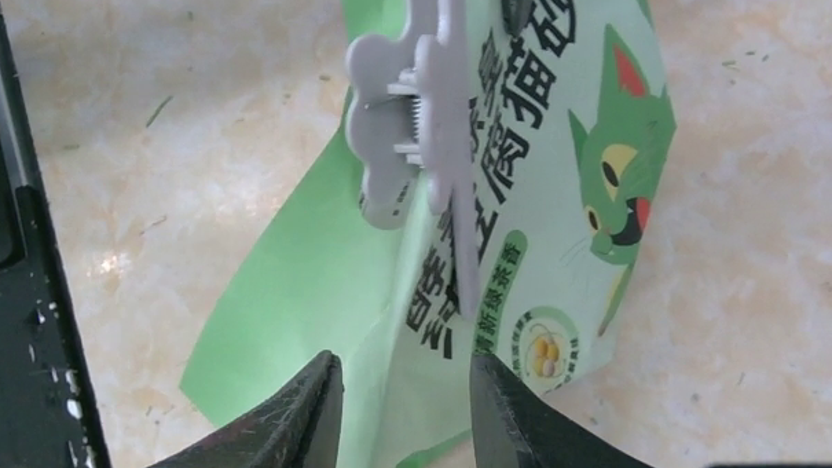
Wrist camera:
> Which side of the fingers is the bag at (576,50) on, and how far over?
6.6 centimeters right
